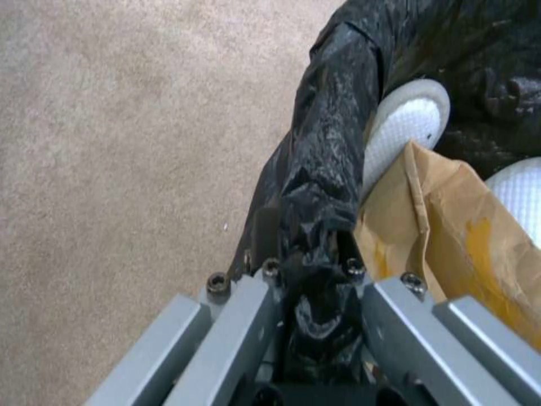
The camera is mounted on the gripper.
the point at 489,92 vs the point at 92,237, which is further away
Answer in JSON. Answer: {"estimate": "point at 92,237"}
Estimate the true distance between the point at 156,99 and the point at 138,245. Report lengths in m. Answer in JSON. Answer: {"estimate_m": 0.212}
Out of the point at 417,141 and the point at 156,99, which one is the farther away? Answer in JSON. Answer: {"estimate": "point at 156,99"}
Who's closer to the camera, the point at 88,378 or the point at 46,220? Answer in JSON. Answer: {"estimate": "point at 88,378"}
